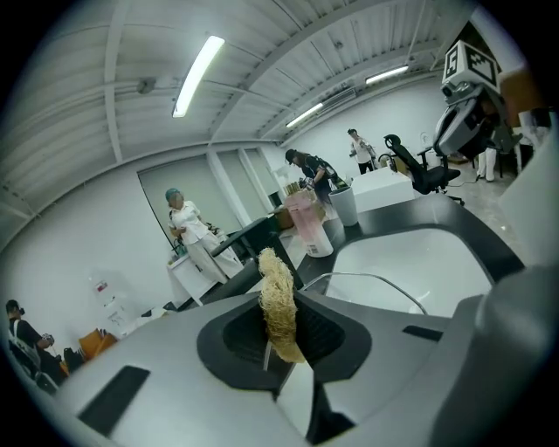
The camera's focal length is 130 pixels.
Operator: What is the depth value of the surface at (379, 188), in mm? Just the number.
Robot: 1204
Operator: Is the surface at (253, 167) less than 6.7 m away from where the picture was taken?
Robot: Yes.
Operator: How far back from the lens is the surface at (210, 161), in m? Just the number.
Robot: 2.709
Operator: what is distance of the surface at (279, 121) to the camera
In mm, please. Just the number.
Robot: 3027
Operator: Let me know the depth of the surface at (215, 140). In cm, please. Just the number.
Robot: 256.0
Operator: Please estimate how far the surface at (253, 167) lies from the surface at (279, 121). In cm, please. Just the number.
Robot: 148.9
